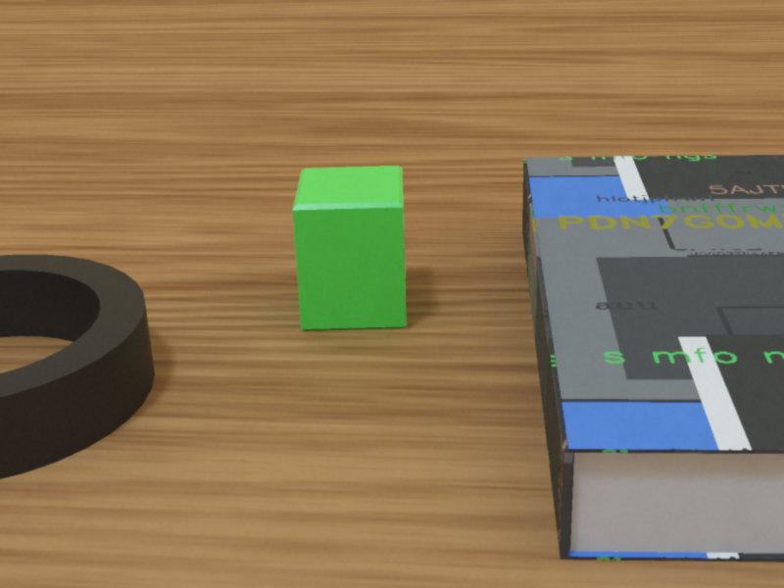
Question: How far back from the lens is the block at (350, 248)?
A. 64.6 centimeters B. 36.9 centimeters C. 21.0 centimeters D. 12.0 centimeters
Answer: B

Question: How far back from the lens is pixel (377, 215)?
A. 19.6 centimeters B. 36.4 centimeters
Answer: B

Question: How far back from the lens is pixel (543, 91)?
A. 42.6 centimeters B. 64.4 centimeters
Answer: B

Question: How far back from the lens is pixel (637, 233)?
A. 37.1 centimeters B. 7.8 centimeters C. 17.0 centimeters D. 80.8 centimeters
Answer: A

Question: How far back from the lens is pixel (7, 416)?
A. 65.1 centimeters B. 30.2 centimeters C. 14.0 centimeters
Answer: B

